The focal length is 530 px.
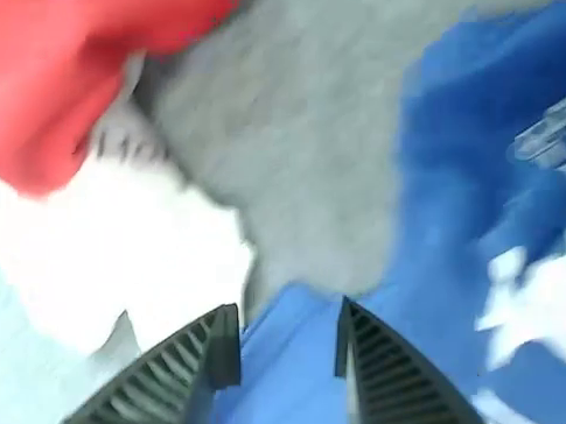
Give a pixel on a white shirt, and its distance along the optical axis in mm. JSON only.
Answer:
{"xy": [120, 262], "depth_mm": 299}

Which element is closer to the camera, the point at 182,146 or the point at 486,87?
the point at 486,87

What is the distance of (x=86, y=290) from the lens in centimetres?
32.1

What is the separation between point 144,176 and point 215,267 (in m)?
0.07

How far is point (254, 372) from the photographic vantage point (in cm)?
29.1

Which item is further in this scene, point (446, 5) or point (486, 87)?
point (446, 5)

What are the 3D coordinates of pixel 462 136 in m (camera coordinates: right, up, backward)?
(0.081, 0.034, -0.241)

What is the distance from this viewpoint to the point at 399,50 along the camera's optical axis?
0.27 metres

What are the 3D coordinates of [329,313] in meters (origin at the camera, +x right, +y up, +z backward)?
(0.024, -0.054, -0.275)

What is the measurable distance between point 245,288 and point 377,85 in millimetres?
130

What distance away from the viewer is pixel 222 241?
287 mm

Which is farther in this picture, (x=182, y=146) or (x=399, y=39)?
(x=182, y=146)

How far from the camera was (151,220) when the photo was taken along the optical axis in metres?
0.29

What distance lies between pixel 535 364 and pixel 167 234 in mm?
191

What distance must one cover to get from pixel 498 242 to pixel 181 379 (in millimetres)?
172

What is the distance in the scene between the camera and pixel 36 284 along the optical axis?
342mm

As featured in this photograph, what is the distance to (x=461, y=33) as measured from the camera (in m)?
0.24

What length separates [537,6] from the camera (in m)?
0.24
